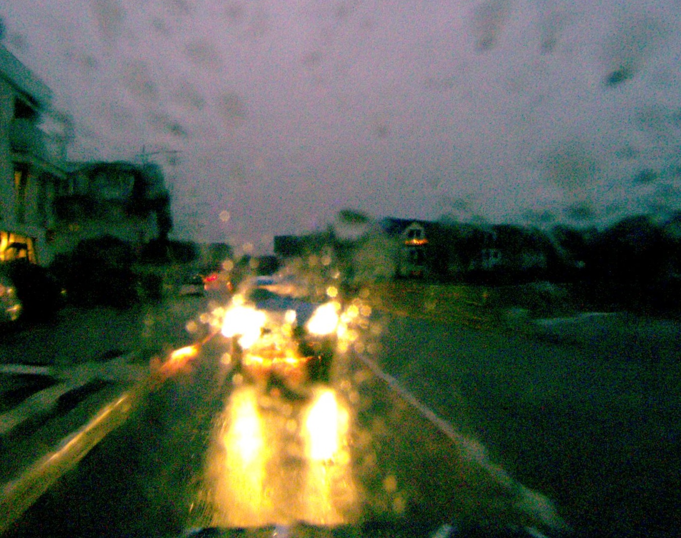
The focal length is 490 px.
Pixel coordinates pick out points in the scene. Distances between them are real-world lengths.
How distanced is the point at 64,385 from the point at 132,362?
1.88 metres

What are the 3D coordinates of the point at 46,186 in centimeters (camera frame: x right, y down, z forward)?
(-1533, -427, 2363)

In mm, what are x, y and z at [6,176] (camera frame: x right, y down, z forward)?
(-14357, -3944, 19273)

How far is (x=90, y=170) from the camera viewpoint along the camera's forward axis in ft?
124

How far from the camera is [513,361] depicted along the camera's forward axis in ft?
31.1

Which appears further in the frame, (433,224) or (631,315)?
(433,224)

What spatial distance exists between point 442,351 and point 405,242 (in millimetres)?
57357

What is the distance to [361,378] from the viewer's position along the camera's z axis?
7927mm

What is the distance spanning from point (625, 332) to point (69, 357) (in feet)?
41.8

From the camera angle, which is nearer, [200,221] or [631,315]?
[631,315]

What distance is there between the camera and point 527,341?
1236 centimetres

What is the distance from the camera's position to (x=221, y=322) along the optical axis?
1699 cm

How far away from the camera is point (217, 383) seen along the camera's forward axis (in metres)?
7.54

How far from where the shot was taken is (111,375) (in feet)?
23.4

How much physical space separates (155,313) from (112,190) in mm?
21113

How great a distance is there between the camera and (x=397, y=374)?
27.2ft

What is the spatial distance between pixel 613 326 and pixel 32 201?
2385 cm

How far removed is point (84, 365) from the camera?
7.77 meters

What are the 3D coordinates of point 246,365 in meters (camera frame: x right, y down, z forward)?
(-1.73, 1.73, 8.49)

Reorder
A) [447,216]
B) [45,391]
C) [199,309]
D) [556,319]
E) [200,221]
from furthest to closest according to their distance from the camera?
[447,216], [200,221], [199,309], [556,319], [45,391]

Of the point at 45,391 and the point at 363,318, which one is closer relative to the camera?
the point at 45,391

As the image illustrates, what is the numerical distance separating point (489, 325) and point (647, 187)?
6.88m

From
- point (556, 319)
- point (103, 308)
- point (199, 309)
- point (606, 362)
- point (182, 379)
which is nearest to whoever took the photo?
point (182, 379)
